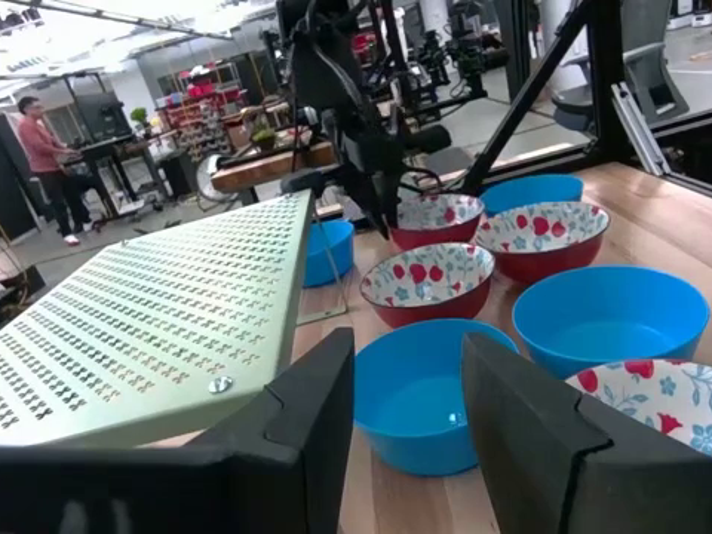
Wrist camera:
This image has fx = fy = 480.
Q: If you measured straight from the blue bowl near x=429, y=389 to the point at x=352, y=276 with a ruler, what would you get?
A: Estimated: 0.27 meters.
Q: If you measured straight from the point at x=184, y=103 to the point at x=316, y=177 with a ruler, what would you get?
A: Estimated: 3.35 meters.
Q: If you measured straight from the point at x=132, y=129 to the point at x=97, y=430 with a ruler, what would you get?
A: Estimated: 3.68 meters.
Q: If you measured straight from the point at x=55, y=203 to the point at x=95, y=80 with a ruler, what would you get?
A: Estimated: 0.93 meters.
